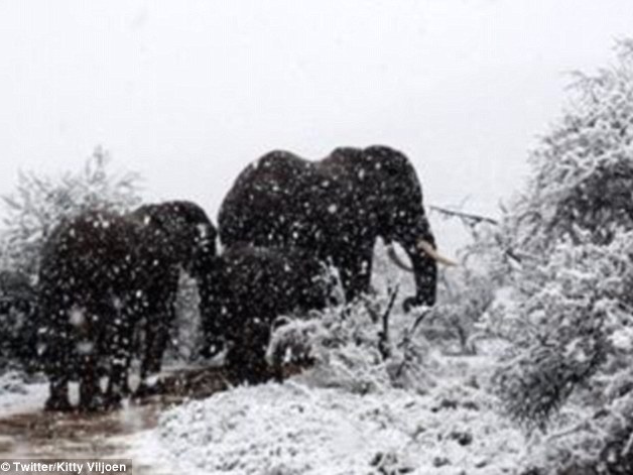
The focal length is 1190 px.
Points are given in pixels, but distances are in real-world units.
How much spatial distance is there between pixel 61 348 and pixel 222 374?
2496 millimetres

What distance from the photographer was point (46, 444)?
12.4 meters

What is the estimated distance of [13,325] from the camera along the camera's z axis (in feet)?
66.2

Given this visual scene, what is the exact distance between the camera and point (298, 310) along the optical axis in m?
17.0

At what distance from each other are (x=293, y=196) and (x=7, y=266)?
5474mm

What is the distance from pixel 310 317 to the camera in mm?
16359

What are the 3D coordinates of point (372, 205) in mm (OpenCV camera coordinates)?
(905, -522, 19251)

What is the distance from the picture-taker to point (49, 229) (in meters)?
21.4

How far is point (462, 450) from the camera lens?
10.6 meters

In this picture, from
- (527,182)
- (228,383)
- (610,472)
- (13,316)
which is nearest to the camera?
(610,472)

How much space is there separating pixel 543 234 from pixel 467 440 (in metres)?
2.03

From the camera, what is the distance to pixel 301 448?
1097 cm

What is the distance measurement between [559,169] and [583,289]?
196cm

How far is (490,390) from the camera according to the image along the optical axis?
975cm

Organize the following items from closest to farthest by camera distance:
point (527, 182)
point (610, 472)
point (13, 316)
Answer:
1. point (610, 472)
2. point (527, 182)
3. point (13, 316)

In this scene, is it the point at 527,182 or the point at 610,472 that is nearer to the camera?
the point at 610,472

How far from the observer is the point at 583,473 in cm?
918

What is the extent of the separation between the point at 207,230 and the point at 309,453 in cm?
856

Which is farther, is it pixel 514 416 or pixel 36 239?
pixel 36 239

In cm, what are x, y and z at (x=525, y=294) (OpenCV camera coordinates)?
(177, 49, 1006)

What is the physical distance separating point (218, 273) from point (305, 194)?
2.39 meters

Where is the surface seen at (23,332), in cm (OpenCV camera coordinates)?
(-496, 161, 2015)

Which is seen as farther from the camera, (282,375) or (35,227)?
(35,227)
